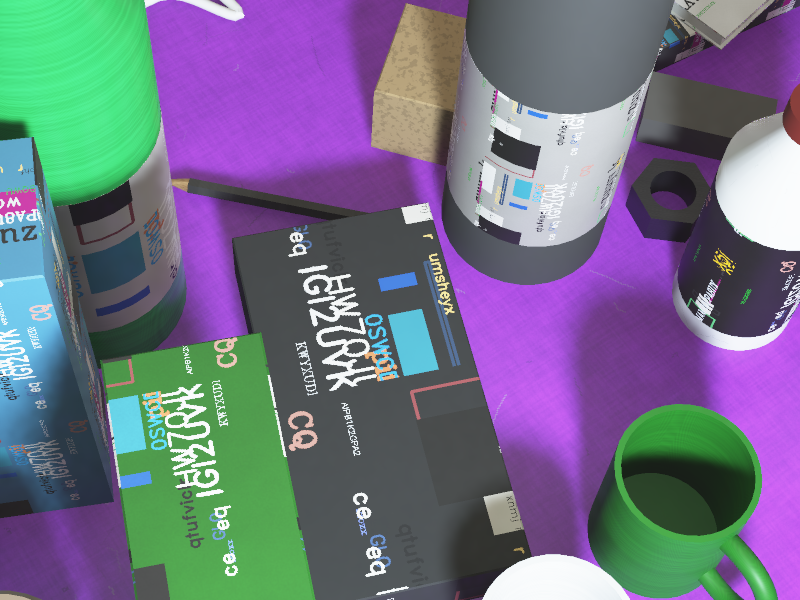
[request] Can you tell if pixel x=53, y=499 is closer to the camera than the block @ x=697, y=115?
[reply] Yep
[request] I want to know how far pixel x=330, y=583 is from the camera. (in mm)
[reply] 708 mm
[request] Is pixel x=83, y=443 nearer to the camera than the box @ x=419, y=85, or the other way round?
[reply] Pixel x=83, y=443
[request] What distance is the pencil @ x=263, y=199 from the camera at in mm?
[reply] 837 mm
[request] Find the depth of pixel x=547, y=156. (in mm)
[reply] 722 mm
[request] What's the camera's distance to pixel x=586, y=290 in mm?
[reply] 829 mm
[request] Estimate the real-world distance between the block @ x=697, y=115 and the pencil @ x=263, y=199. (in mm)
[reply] 240 mm
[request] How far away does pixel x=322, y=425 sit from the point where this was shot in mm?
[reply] 745 mm
